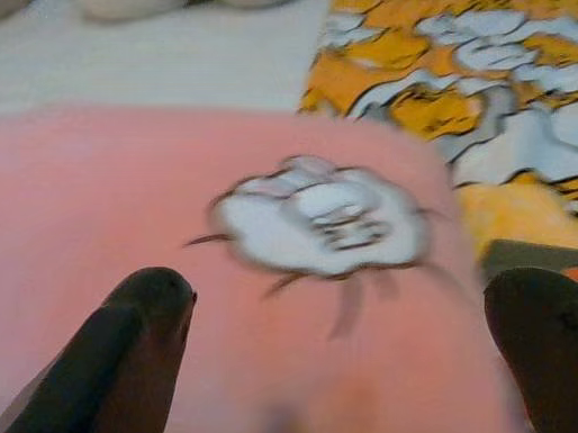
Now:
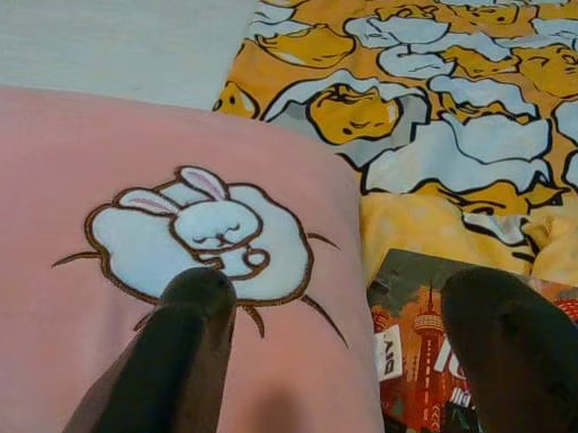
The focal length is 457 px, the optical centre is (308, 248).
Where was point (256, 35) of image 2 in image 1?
[330, 44]
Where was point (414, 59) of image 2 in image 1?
[494, 51]
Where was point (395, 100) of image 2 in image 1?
[478, 94]
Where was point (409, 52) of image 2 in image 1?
[488, 45]
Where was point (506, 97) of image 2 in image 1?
out of view
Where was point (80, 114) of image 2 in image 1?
[193, 121]
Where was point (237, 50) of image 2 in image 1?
[313, 60]
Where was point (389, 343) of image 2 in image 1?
hidden
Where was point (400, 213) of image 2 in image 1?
[499, 203]
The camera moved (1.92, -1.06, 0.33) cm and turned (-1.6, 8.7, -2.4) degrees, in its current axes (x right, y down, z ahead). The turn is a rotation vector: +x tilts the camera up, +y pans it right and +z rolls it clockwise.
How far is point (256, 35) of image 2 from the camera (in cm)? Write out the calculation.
Same point in image 1: (330, 44)
Lens distortion: small
Without the rotation = (330, 44) rotated by (1.6, -8.7, 2.4) degrees = (269, 28)
Shift in x = 269 - 256 = 13 px
Pixels from centre = 269 - 308 = -39 px
Depth = (focal length * move right - pixels from centre * move ahead) / shift = (457 * 1.92 - (-39) * 0.33) / 13 = (877.44 - (-12.87)) / 13 = 890.31 / 13 = 68.5 cm
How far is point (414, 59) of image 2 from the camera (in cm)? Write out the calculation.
Same point in image 1: (494, 51)
Lens distortion: small
Without the rotation = (494, 51) rotated by (1.6, -8.7, 2.4) degrees = (427, 52)
Shift in x = 427 - 414 = 13 px
Pixels from centre = 427 - 308 = 119 px
Depth = (focal length * move right - pixels from centre * move ahead) / shift = (457 * 1.92 - 119 * 0.33) / 13 = (877.44 - 39.27) / 13 = 838.17 / 13 = 64.5 cm
